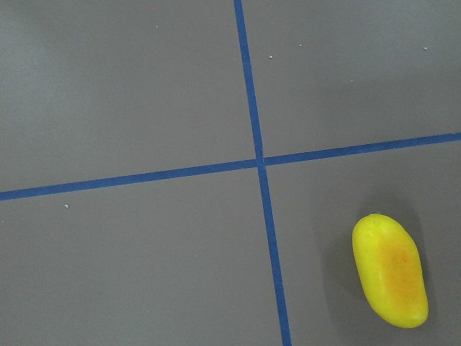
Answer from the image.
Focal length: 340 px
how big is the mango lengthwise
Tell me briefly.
Roughly 11.5 cm at its longest.
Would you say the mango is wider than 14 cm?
No.
